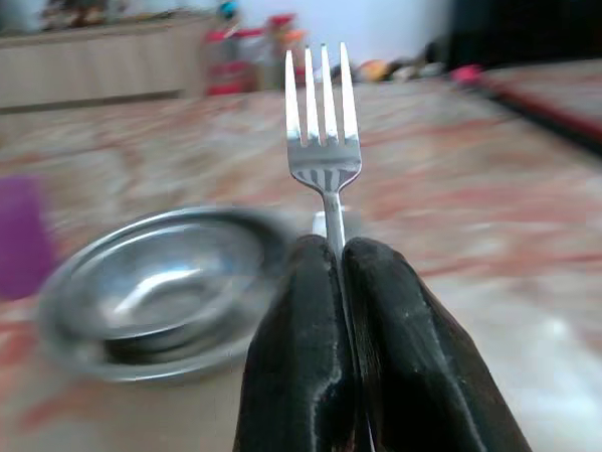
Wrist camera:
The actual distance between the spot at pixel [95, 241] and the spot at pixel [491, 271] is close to 27.3 cm.
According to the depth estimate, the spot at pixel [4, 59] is 99.1 cm from the camera.
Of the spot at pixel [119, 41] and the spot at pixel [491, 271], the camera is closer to the spot at pixel [491, 271].
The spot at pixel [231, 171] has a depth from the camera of 51.3 cm.
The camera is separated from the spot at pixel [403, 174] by 45.0 cm.
